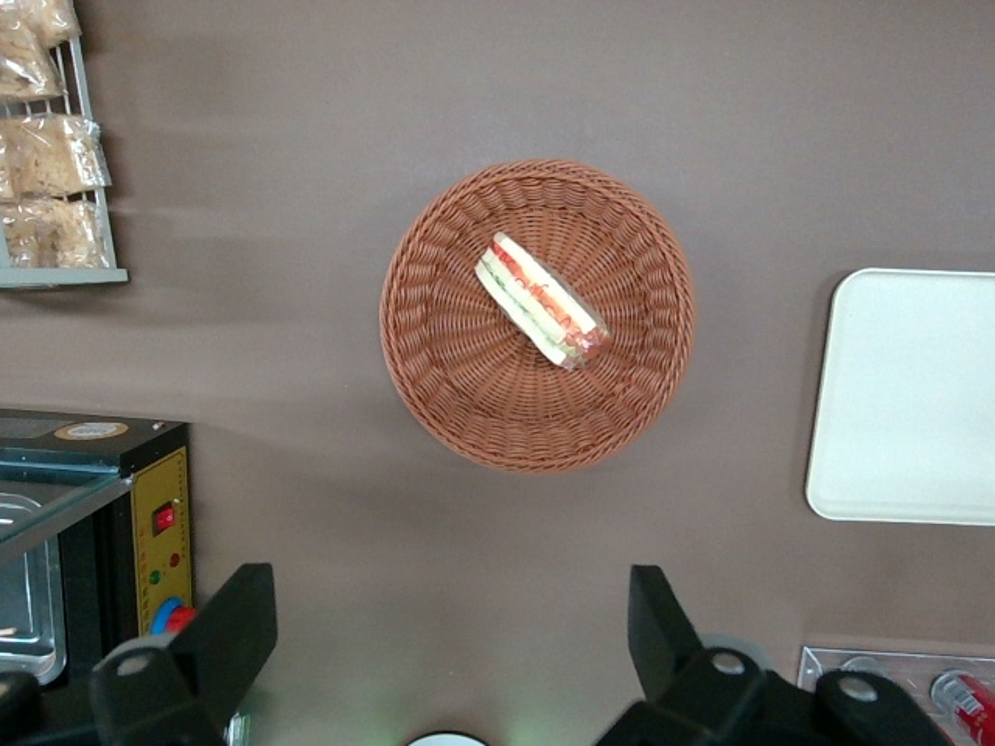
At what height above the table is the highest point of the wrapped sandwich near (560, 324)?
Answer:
Its top is 129 millimeters up.
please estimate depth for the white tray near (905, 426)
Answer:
Roughly 628 millimeters.
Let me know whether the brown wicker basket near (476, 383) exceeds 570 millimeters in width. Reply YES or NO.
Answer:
NO
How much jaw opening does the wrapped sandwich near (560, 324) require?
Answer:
Just about 54 millimeters.
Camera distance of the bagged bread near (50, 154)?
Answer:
It's about 557 millimeters away.
